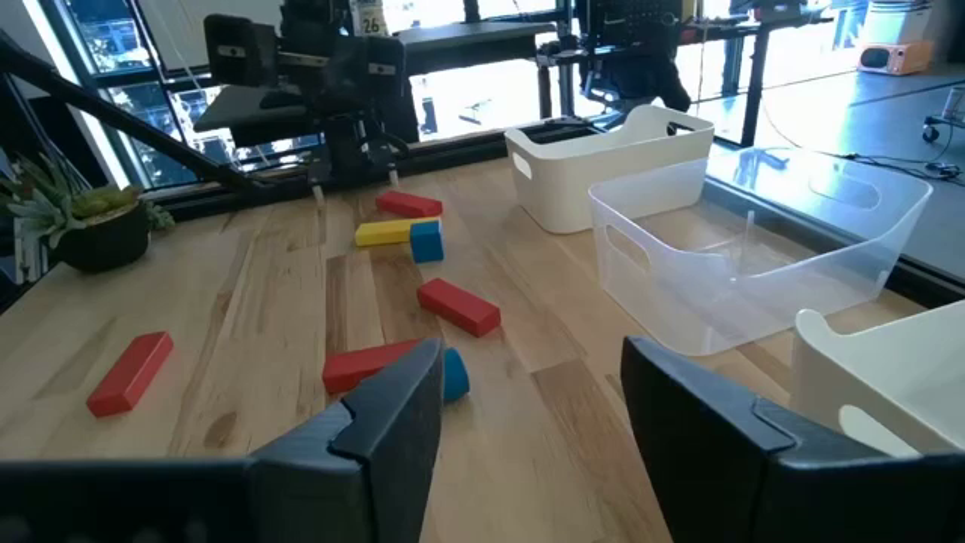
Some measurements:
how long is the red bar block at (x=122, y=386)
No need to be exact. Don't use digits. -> seventy-eight millimetres
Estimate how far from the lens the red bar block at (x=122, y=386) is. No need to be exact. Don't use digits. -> three hundred thirty-seven millimetres
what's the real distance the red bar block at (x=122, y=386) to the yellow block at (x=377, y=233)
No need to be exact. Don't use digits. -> two hundred fifty-seven millimetres
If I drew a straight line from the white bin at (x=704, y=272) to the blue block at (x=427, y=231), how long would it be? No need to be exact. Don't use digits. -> two hundred sixty-eight millimetres
